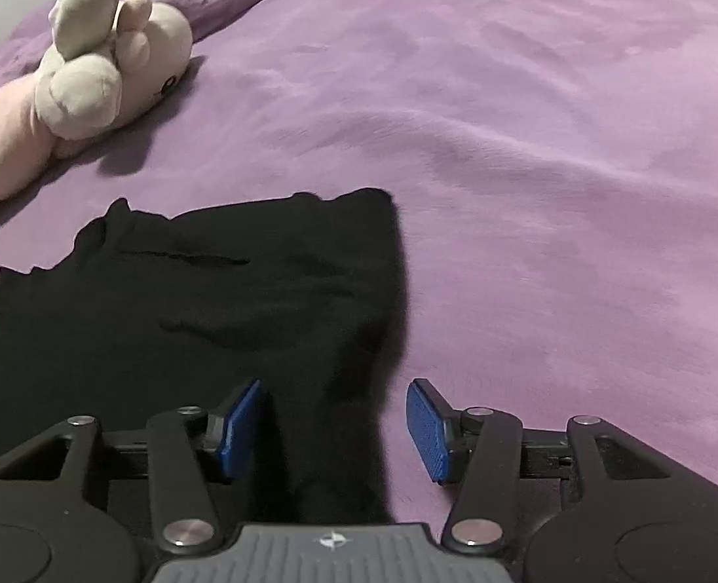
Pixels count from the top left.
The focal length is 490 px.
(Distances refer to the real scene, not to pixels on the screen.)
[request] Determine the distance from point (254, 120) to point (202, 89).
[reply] 0.119 meters
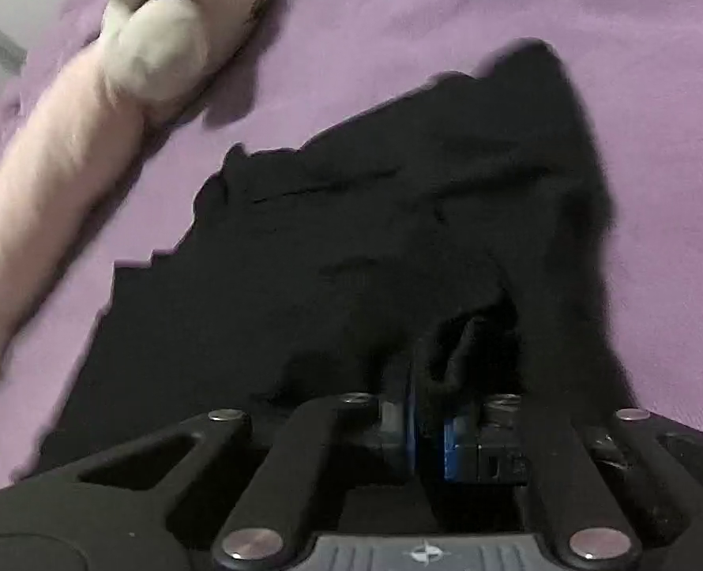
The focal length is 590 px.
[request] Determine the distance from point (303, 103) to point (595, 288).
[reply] 0.238 meters
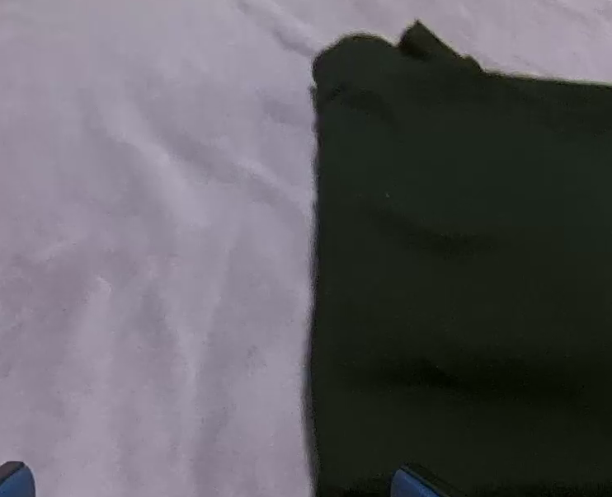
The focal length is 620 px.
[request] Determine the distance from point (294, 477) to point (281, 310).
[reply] 0.078 meters
